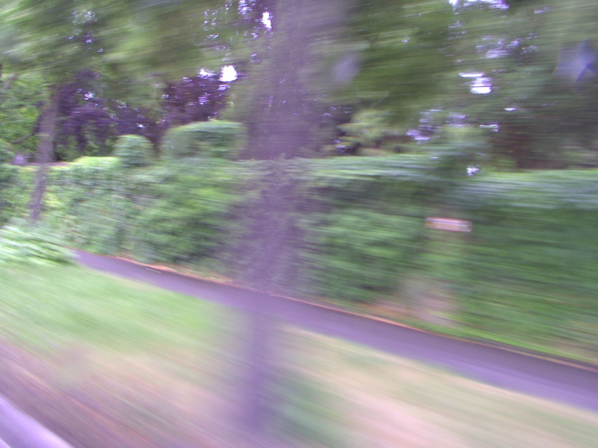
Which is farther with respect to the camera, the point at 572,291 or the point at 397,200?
the point at 397,200

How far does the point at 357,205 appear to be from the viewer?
7.30m

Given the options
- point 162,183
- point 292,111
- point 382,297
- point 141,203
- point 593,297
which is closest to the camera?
point 292,111

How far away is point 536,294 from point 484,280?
0.71m

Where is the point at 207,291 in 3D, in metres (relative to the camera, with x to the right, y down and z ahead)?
(-1.81, 1.28, 7.36)

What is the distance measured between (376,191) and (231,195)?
328 cm

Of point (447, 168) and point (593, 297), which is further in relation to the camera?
point (447, 168)

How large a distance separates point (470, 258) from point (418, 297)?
1.06 metres

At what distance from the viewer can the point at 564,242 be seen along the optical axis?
5520mm

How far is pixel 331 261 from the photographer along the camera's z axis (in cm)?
685

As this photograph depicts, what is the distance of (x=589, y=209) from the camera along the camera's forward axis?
5.38 metres

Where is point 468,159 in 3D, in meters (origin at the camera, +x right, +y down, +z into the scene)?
(2.76, -1.01, 6.27)

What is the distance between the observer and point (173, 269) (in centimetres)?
905

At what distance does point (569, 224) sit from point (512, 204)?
2.54 ft

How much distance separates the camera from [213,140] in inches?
378

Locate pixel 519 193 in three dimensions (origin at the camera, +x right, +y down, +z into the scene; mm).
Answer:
(3341, -443, 5820)

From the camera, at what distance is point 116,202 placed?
418 inches

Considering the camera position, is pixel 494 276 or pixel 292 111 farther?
pixel 494 276

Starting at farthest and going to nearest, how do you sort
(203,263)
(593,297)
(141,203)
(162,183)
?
(141,203) > (162,183) > (203,263) > (593,297)

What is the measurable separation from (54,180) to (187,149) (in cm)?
579

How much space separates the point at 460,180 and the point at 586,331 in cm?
271

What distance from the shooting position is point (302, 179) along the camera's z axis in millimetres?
2178

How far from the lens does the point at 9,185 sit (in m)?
14.4
